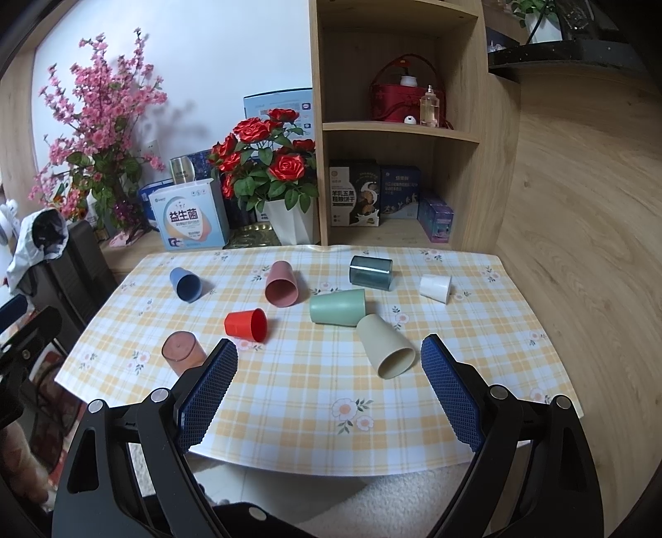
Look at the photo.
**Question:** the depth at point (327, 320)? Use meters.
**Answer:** 0.470 meters

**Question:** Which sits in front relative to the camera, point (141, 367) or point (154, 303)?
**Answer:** point (141, 367)

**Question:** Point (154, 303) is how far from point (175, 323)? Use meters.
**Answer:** 0.125 meters

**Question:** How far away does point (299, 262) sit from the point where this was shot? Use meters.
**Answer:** 0.668 meters

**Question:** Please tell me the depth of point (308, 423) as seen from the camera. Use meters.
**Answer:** 0.330 meters

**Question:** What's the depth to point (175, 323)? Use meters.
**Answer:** 0.498 meters

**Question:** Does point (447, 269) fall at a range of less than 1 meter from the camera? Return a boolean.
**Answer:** true

